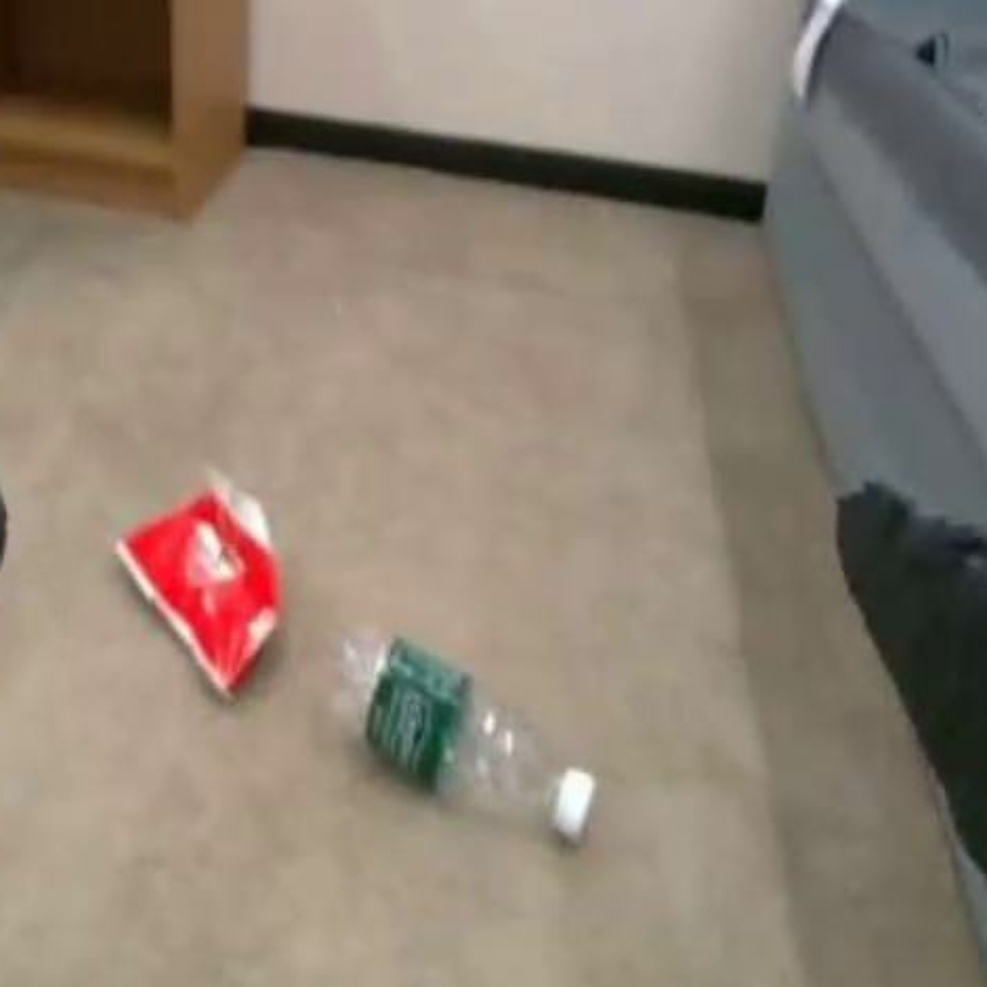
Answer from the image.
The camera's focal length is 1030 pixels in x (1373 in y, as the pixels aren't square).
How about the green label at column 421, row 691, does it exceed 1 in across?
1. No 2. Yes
2
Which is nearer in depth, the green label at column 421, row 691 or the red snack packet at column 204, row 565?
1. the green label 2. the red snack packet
1
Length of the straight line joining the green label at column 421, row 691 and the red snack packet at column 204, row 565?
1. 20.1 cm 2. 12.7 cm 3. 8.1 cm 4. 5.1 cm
1
